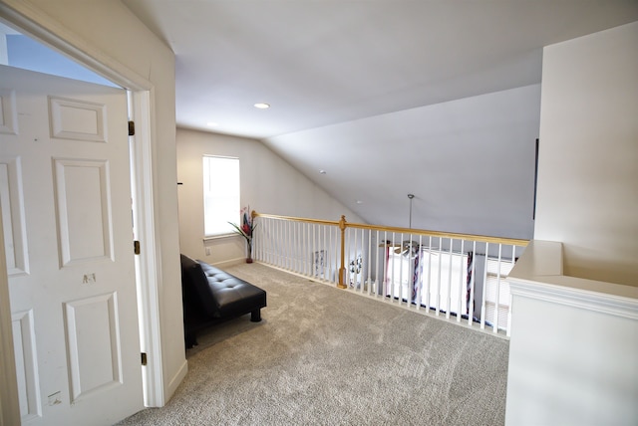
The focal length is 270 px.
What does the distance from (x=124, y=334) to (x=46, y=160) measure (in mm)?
1051

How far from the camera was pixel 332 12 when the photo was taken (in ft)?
5.01

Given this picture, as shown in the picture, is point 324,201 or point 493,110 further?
point 324,201

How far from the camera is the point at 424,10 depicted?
1506mm

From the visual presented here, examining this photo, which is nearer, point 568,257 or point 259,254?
point 568,257

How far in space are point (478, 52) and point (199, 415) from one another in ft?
10.3

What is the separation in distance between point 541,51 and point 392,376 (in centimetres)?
265

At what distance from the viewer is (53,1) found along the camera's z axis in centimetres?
104

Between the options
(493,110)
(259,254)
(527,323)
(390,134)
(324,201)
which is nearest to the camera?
(527,323)

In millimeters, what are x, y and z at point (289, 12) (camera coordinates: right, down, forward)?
(-167, -1144, 1529)

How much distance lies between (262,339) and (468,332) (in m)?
1.99

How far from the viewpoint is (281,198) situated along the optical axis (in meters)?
5.96

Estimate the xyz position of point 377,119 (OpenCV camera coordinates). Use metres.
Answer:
(0.84, -1.34, 3.86)

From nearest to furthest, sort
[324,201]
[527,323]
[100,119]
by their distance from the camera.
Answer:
[527,323] → [100,119] → [324,201]

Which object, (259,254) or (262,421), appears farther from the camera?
(259,254)

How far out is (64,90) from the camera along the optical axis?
1367 mm

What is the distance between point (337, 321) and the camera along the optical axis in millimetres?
2859

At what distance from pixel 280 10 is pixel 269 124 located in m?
2.75

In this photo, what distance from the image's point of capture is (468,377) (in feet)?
6.53

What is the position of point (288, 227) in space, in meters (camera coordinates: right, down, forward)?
(-0.55, 0.26, 4.89)

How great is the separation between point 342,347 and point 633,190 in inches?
91.8

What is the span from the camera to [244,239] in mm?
5180

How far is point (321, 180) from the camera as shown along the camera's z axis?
6477 mm
